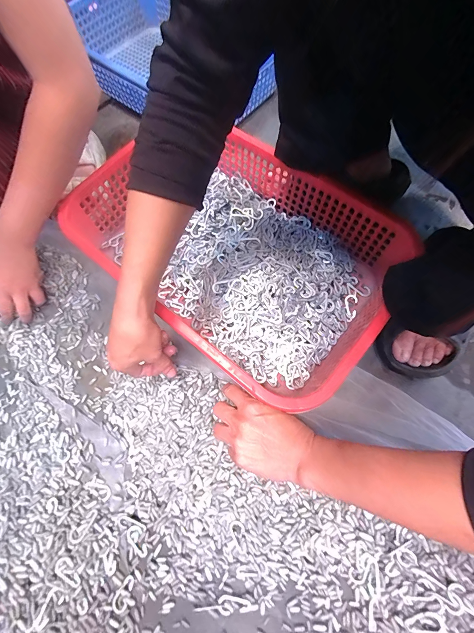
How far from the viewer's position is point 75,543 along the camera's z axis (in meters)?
0.34

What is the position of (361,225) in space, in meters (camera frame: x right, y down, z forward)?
(0.182, -0.133, 0.423)

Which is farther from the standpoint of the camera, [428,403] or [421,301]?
[428,403]

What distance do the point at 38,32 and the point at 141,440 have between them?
46.7 centimetres

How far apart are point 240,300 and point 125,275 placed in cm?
18.6

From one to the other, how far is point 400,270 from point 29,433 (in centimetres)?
53.7

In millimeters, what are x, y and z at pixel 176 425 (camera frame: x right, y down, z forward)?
(-75, 135, 358)

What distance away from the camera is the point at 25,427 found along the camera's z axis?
41.0 centimetres

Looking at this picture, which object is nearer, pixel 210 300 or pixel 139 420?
pixel 139 420

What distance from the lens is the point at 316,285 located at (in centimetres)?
43.8

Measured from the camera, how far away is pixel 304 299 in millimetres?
413

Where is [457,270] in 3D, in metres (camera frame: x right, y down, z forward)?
(0.227, -0.047, 0.297)

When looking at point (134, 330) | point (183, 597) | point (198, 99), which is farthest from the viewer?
point (183, 597)

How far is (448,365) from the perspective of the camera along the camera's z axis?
15.22 inches

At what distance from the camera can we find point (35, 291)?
1.453ft

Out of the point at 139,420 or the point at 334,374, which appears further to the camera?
the point at 139,420

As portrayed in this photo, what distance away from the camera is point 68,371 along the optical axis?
0.44m

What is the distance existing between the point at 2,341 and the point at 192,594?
43.9 cm

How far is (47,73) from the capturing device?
0.31 meters

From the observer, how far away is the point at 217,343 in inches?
17.03

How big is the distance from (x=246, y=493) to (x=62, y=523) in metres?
0.23

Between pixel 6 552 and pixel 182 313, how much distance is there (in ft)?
1.18

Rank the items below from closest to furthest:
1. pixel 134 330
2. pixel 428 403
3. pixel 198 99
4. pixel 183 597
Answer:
pixel 198 99 → pixel 134 330 → pixel 183 597 → pixel 428 403
